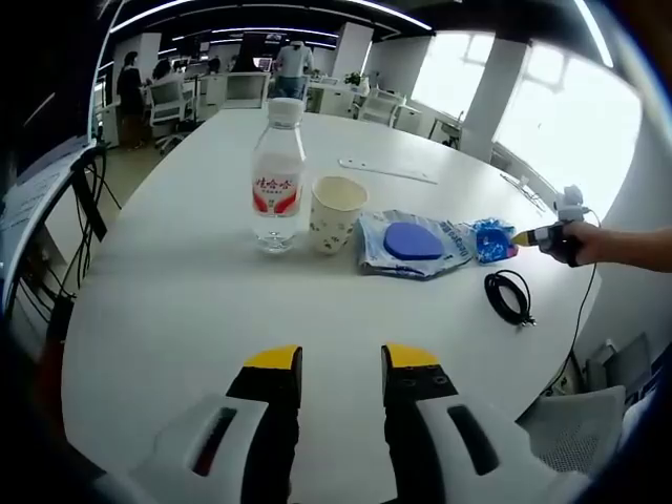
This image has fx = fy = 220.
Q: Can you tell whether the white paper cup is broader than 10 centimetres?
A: No.
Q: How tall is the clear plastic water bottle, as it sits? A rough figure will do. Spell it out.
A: Seventeen centimetres.
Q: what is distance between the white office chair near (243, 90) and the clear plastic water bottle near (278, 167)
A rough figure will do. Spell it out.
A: One hundred ninety-seven centimetres.
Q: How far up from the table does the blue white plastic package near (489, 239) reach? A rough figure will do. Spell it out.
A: Seven centimetres.
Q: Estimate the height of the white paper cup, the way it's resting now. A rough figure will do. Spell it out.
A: Eight centimetres.
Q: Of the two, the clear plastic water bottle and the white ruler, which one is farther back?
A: The white ruler.
